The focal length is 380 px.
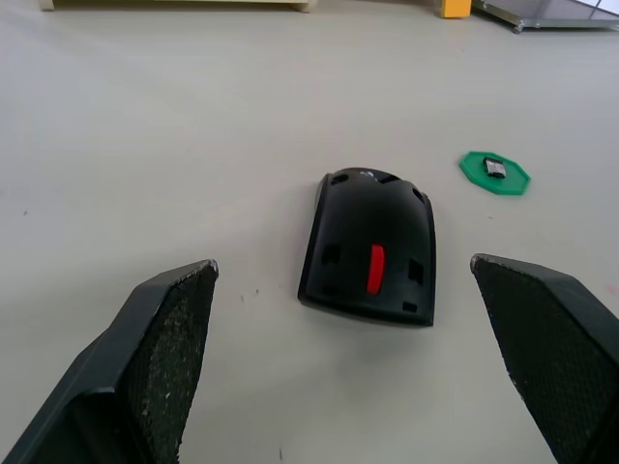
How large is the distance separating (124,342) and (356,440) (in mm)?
102

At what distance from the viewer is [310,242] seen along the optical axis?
183 millimetres

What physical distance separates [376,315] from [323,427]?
4.8 cm

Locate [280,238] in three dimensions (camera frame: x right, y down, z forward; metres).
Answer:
(-0.016, 0.003, 0.204)

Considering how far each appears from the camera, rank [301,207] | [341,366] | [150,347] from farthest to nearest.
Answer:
1. [301,207]
2. [341,366]
3. [150,347]

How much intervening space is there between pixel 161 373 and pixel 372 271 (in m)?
0.109

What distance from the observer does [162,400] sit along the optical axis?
67mm

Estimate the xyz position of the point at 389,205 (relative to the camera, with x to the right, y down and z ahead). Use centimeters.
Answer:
(3.9, -1.3, 18.5)

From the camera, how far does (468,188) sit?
0.264 metres

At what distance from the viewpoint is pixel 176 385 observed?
0.073m

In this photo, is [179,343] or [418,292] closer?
[179,343]

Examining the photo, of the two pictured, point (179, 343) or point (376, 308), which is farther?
point (376, 308)

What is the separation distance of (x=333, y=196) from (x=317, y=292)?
55mm

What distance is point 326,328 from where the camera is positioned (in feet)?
0.552

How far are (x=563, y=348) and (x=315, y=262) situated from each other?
0.365 ft

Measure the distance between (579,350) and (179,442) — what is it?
7.5 centimetres

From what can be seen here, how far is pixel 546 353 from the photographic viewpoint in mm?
72

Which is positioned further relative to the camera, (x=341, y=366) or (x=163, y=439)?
(x=341, y=366)

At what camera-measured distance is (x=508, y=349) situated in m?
0.087

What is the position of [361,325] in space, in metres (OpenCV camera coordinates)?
(0.023, 0.042, 0.172)

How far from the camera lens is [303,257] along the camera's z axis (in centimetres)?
19.8

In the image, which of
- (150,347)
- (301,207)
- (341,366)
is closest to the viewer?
(150,347)

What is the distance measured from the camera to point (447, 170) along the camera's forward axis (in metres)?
0.278
